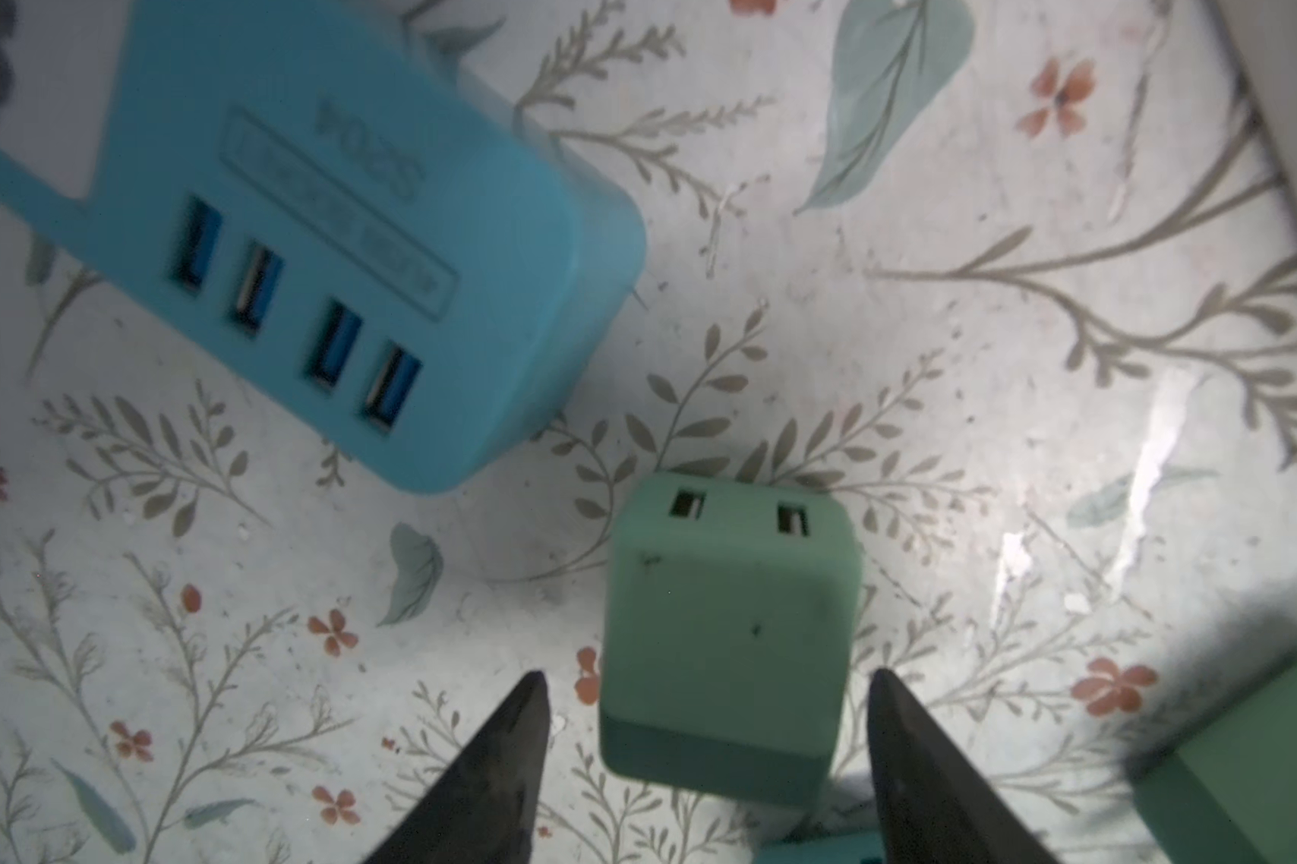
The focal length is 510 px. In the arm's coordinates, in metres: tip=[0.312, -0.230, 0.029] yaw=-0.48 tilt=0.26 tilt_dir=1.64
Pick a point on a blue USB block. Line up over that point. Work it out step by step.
Blue USB block: at (293, 212)
Where the gripper would land: (702, 704)
Offset right in the picture ~ -0.051 m
Offset up in the picture ~ 0.080 m
Picture right, in the arm's axes = (cos(yaw), sin(yaw)) = (cos(-0.48), sin(-0.48)) = (0.887, -0.462)
Picture up, in the arm's axes = (-sin(yaw), cos(yaw)) = (0.462, 0.887)
Move = offset right * picture right + offset up * picture up = -0.051 * (0.887, -0.462) + 0.080 * (0.462, 0.887) = (-0.008, 0.095) m
Goal = tip + move = (0.312, -0.230) + (-0.008, 0.095) = (0.304, -0.135) m
Distance to move = sqrt((-0.008)**2 + 0.095**2) = 0.095 m
Lined up before the move (within 0.02 m)? 0.095 >= 0.02, so no
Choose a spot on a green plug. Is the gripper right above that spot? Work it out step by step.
Green plug: at (726, 630)
Where the gripper would land: (702, 704)
Offset right in the picture ~ 0.005 m
Offset up in the picture ~ 0.022 m
Picture right, in the arm's axes = (cos(yaw), sin(yaw)) = (cos(-0.48), sin(-0.48)) = (0.887, -0.462)
Picture up, in the arm's axes = (-sin(yaw), cos(yaw)) = (0.462, 0.887)
Move = offset right * picture right + offset up * picture up = 0.005 * (0.887, -0.462) + 0.022 * (0.462, 0.887) = (0.015, 0.017) m
Goal = tip + move = (0.312, -0.230) + (0.015, 0.017) = (0.327, -0.213) m
Distance to move = sqrt(0.015**2 + 0.017**2) = 0.023 m
Lined up (within 0.02 m)? 0.023 >= 0.02, so no
